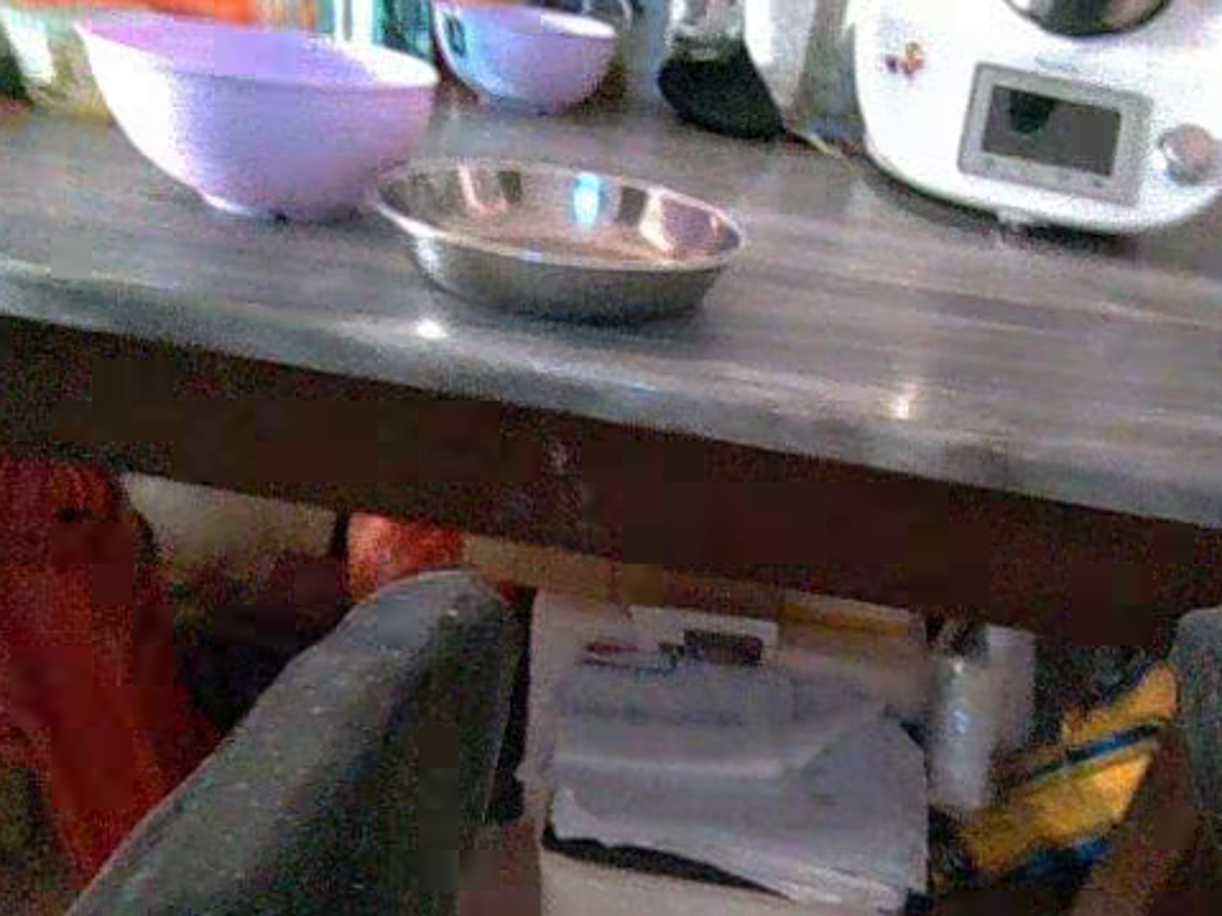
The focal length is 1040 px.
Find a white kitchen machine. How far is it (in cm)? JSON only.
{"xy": [1065, 108], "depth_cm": 69.3}
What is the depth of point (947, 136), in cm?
69.0
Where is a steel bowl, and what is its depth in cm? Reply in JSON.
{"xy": [498, 223], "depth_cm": 46.0}
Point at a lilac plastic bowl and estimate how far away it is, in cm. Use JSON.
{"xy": [276, 121], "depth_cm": 40.4}
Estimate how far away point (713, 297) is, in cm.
45.8
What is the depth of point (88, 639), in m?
0.65
